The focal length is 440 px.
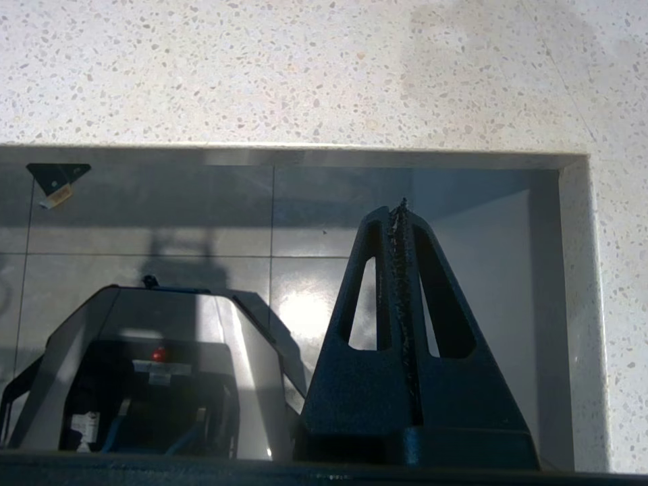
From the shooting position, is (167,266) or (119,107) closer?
(119,107)

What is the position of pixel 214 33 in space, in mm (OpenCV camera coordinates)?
(-69, -132, 278)

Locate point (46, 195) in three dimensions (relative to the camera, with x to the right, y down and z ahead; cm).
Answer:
(-73.9, -12.7, 119.9)

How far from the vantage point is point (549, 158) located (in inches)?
10.64

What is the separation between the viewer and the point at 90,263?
1.186 metres

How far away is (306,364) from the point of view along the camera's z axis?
1133 mm

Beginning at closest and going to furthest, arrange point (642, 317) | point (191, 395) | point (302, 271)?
point (642, 317) < point (191, 395) < point (302, 271)

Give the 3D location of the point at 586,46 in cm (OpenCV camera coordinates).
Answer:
(17.1, -12.8, 27.2)

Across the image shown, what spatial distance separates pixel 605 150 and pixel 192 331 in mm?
833

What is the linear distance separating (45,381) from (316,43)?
926 millimetres

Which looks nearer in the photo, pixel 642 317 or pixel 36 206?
pixel 642 317

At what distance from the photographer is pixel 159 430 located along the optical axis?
35.91 inches

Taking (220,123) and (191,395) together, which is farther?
(191,395)

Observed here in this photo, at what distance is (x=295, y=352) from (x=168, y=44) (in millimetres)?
954

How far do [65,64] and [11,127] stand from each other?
5.1 cm

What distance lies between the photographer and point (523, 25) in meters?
0.271

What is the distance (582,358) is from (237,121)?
271 mm

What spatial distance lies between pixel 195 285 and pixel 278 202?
0.311 meters

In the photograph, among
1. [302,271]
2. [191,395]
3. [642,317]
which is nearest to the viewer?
[642,317]

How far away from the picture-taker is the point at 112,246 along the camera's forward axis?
3.906 feet

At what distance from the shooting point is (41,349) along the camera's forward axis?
1.160 m

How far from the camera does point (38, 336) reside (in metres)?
1.165

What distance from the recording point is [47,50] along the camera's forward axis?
0.927 feet
